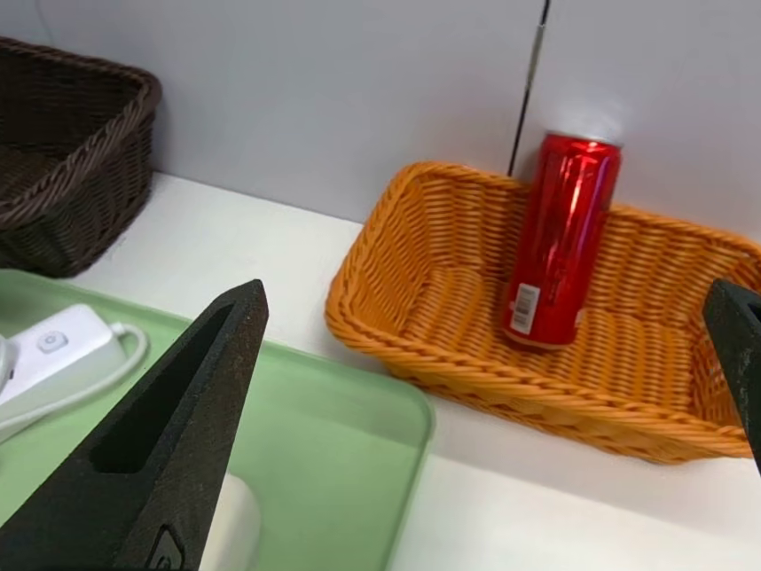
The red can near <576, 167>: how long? 5.7 inches
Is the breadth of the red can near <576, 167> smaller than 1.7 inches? No
